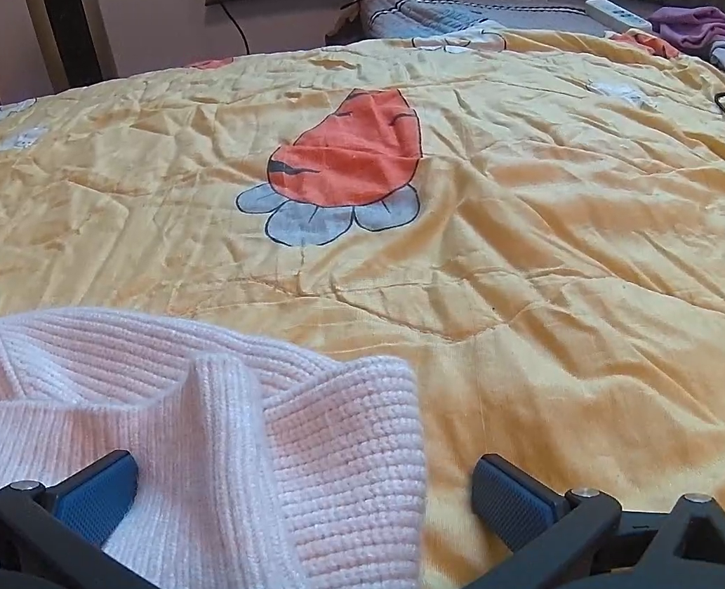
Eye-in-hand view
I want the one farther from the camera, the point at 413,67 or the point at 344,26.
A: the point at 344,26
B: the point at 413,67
A
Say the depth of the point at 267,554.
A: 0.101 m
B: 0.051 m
A
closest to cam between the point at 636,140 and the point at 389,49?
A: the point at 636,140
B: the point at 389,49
A
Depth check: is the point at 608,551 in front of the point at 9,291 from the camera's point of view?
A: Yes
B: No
A
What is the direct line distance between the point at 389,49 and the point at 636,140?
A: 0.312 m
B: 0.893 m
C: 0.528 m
A
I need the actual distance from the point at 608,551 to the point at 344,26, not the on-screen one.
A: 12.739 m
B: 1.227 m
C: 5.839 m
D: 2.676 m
B
